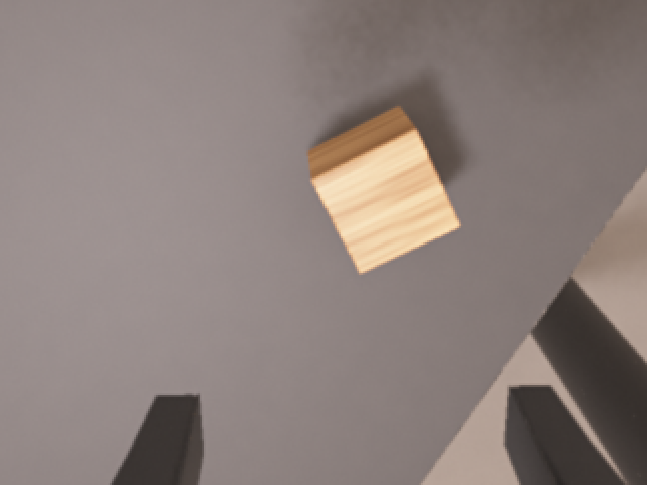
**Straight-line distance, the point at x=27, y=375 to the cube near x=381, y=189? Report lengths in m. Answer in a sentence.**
Taking depth into account, the point at x=27, y=375 and the cube near x=381, y=189 are 0.187 metres apart.

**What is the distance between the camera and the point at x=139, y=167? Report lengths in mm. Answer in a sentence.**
From the viewpoint of this photo, the point at x=139, y=167 is 321 millimetres away.

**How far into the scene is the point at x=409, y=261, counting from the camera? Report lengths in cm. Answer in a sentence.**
The camera sees the point at x=409, y=261 at a depth of 34.3 centimetres.

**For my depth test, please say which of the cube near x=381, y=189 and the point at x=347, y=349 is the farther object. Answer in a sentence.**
Measured from the camera, the farther of the cube near x=381, y=189 and the point at x=347, y=349 is the point at x=347, y=349.

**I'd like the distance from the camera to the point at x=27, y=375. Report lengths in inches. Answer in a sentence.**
Seen from the camera, the point at x=27, y=375 lies at a depth of 13.9 inches.

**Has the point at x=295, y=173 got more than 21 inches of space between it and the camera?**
No.

